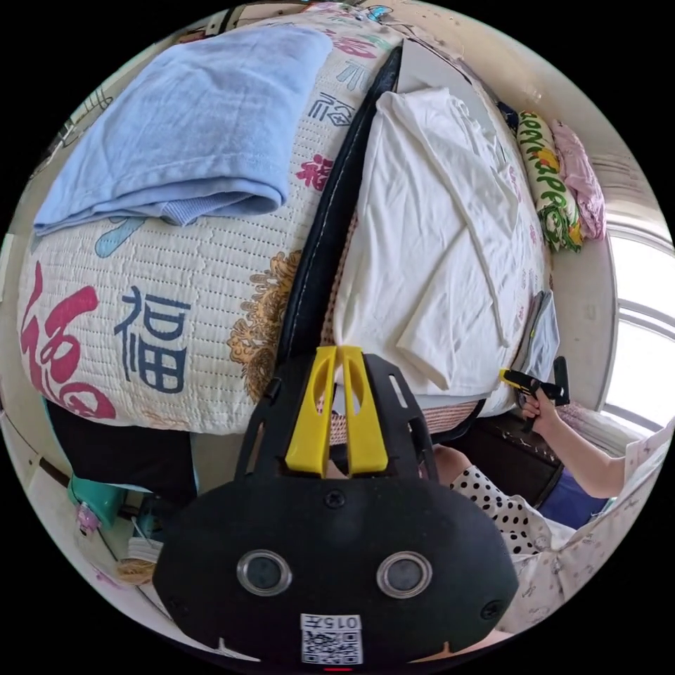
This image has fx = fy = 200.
- Point (452,205) — depth, in mm? Return JSON.
- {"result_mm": 267}
- Point (298,192) — depth, in mm? Return JSON.
- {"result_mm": 181}
- Point (298,231) — depth, in mm? Return JSON.
- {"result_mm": 191}
- Point (256,391) — depth, in mm? Return JSON.
- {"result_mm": 197}
- Point (299,348) — depth, in mm? Return JSON.
- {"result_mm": 205}
- Point (178,309) — depth, in mm? Return JSON.
- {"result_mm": 148}
